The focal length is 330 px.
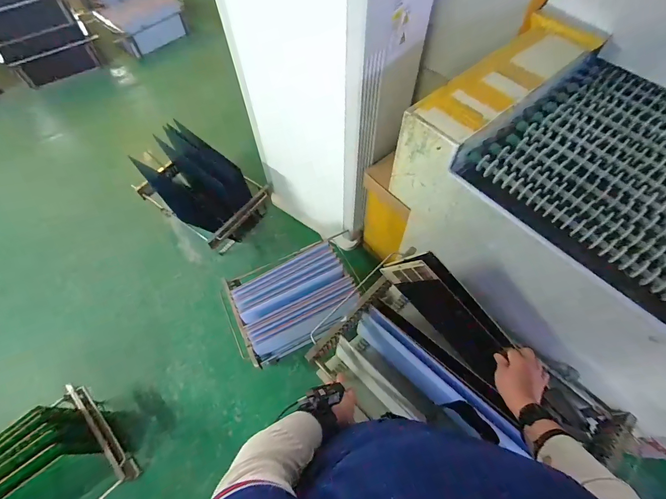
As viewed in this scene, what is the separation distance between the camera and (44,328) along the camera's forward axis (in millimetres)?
1701

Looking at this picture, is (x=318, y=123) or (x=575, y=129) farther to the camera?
(x=318, y=123)

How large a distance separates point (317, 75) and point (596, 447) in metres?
1.206

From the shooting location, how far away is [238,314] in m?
1.305

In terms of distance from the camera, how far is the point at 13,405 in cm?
158.2

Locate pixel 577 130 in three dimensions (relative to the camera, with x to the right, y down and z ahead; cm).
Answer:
(57.6, -27.9, 78.4)

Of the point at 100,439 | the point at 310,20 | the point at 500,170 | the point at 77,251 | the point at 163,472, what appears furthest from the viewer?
the point at 77,251

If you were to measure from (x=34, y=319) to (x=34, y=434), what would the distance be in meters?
0.925

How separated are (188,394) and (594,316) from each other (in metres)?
1.482

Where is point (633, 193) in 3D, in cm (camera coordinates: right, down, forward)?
(61.9, -11.5, 68.8)

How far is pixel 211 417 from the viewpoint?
138.8cm

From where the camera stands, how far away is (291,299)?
1424 millimetres

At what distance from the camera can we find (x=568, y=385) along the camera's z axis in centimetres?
78.6

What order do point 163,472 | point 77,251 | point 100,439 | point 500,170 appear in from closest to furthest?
1. point 500,170
2. point 100,439
3. point 163,472
4. point 77,251

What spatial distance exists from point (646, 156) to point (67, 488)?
7.251 feet

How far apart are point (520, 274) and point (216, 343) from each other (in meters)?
1.362

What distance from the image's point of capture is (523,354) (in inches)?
26.85

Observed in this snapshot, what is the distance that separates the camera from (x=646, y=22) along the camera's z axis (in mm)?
928

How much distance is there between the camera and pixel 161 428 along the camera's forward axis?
1.380 m

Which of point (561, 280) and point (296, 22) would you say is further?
point (296, 22)

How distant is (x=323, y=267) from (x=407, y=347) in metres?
0.671

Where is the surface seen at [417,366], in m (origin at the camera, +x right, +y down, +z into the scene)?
(0.208, 0.287, 0.821)
